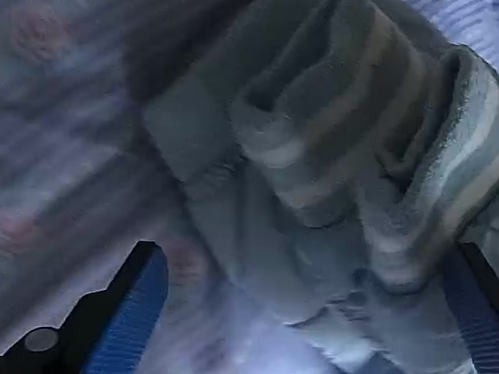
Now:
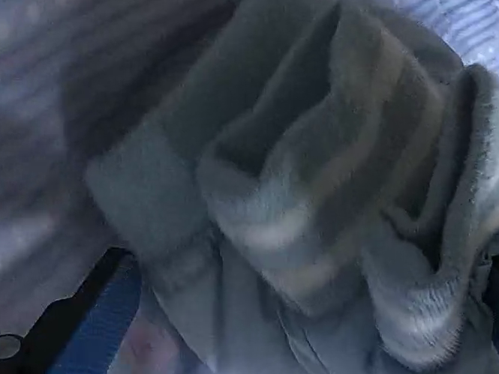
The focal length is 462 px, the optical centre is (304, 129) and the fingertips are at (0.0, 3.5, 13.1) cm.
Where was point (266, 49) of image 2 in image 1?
[281, 22]
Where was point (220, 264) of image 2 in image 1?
[241, 181]
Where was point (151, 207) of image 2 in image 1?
[192, 137]
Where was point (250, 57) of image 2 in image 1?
[268, 27]
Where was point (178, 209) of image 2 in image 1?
[213, 138]
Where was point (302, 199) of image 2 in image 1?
[302, 131]
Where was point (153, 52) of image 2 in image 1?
[196, 23]
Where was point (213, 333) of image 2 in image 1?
[235, 243]
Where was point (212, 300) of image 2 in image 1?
[234, 210]
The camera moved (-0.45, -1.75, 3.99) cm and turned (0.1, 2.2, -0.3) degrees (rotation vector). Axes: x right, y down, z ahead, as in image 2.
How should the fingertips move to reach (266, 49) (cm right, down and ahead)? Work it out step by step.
In image 1: (281, 22)
Lens distortion: too large to triangulate
Depth by eye: about 11.9 cm
Right of the camera = (x - centre x) * depth / focal length = (266 - 304) * 11.9 / 462 = -1.0 cm
Down from the camera = (y - centre y) * depth / focal length = (49 - 129) * 11.9 / 462 = -2.1 cm
Offset = (right, down, depth) - fingertips = (-1.0, -2.1, 11.9) - (0.0, 3.5, 13.1) = (-1.0, -5.6, -1.2) cm
Would the fingertips close on that exact spot? no
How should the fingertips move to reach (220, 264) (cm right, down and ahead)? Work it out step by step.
In image 1: (241, 181)
Lens distortion: small
Without the rotation = (241, 181) rotated by (-0.1, -2.2, 0.3) degrees = (223, 182)
Disparity in y = 182 - 264 = -82 px
Pixels from centre = 182 - 129 = 53 px
Depth = (focal length * move down - pixels from centre * move ahead) / disparity = (462 * (-1.75) - 53 * 3.99) / (-82) = (-808.5 - 211.47) / (-82) = -1019.97 / (-82) = 12.4 cm
Right of the camera: about -2.4 cm
Down from the camera: about 3.8 cm
Offset = (right, down, depth) - fingertips = (-2.4, 3.8, 12.4) - (0.0, 3.5, 13.1) = (-2.4, 0.3, -0.7) cm
Would the fingertips close on that exact spot? maybe
